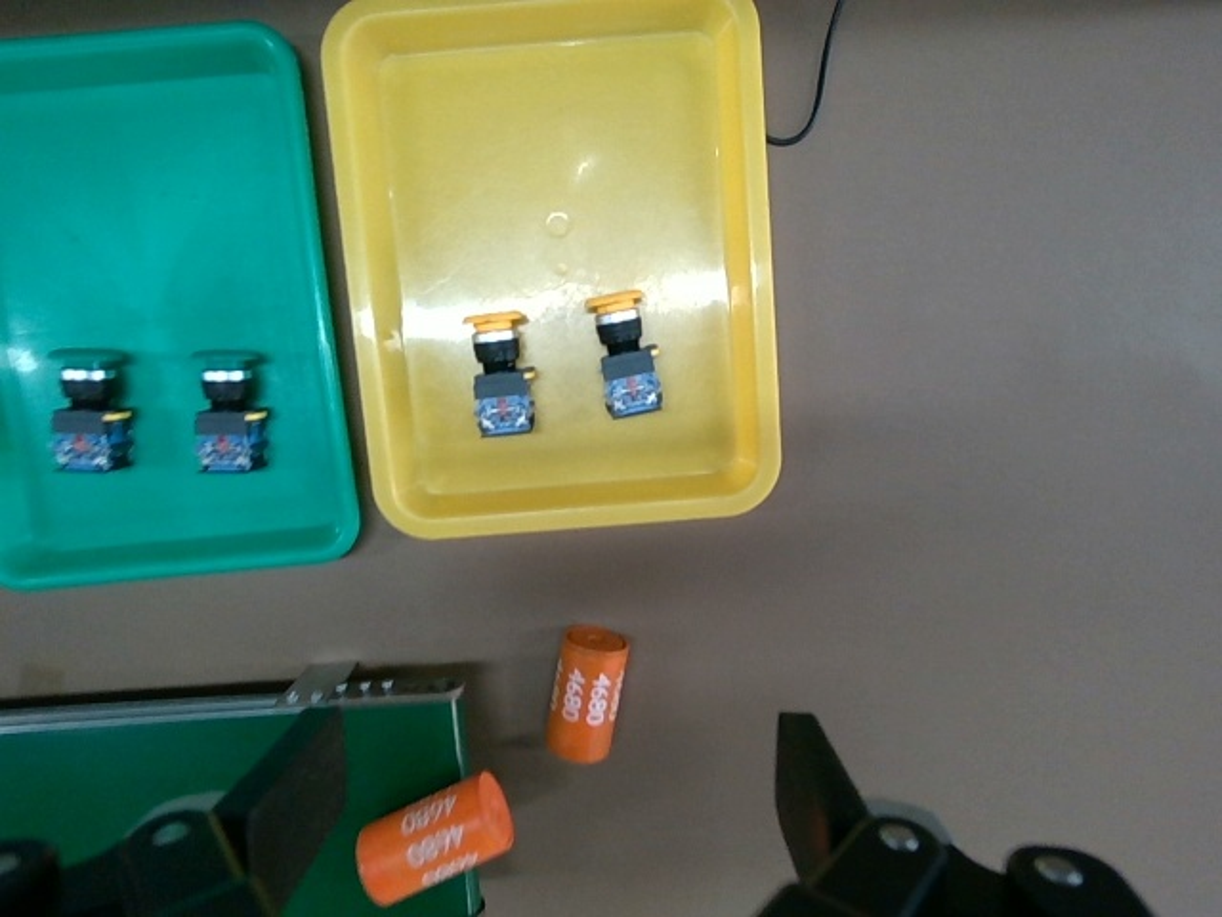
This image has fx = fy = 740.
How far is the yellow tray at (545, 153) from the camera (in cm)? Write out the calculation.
Physical size: about 26.5 cm
Edges: (347, 271), (769, 249)
Apparent size = sqrt((769 - 347)^2 + (271 - 249)^2) = 423 px
Depth = focal length * physical size / apparent size = 740 * 26.5 / 423 = 46.4 cm
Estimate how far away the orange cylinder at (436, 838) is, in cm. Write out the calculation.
Physical size: about 9.4 cm
Edges: (359, 873), (507, 806)
Apparent size = sqrt((507 - 359)^2 + (873 - 806)^2) = 162 px
Depth = focal length * physical size / apparent size = 740 * 9.4 / 162 = 42.9 cm
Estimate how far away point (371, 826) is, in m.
0.46
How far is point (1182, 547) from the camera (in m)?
0.52
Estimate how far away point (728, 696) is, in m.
0.53
